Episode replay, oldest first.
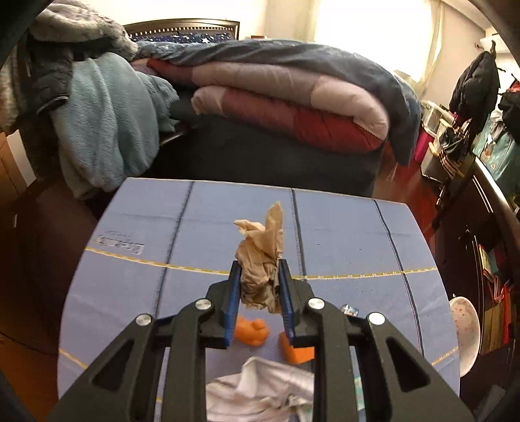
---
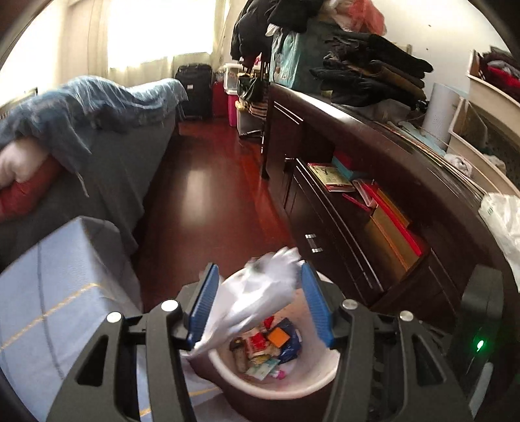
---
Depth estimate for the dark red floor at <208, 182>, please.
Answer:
49 in
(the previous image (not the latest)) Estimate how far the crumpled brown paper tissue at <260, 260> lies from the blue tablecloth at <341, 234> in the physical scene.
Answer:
8 in
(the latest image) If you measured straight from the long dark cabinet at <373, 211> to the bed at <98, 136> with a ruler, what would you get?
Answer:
34 in
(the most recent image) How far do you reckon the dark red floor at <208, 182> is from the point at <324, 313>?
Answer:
50 in
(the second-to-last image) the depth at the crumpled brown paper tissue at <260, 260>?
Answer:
4 in
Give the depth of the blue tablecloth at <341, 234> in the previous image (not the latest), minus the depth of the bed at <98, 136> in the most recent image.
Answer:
-4 in
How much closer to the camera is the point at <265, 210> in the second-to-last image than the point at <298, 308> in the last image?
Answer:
4 in
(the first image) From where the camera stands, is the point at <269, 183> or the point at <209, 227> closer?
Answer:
the point at <209, 227>
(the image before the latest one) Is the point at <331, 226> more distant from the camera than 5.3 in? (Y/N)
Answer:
Y
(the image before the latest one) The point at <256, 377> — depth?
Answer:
5 in
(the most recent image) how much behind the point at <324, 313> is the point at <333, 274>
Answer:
20 in
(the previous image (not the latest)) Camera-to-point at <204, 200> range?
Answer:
12 in
